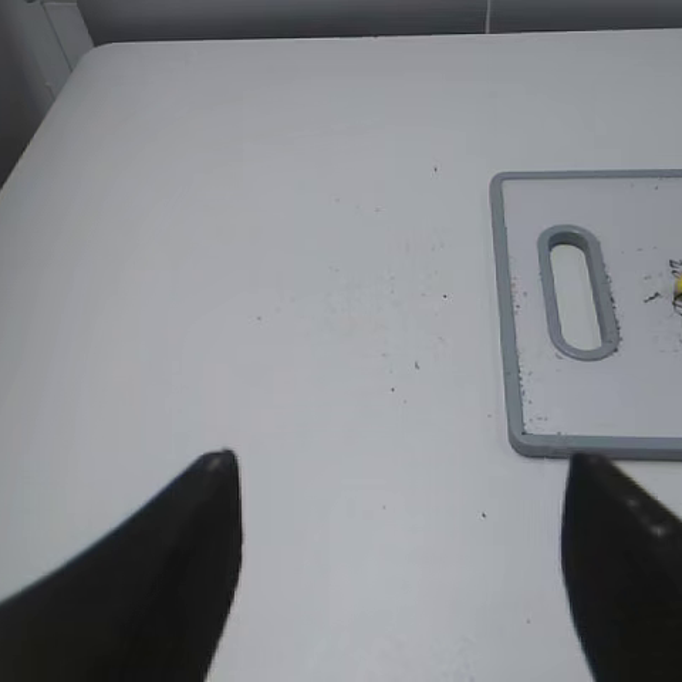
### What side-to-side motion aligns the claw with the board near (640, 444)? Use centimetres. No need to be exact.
13 to the right

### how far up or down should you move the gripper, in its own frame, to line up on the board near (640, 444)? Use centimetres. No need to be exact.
12 down

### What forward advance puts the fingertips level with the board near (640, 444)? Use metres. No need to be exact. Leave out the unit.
0.22

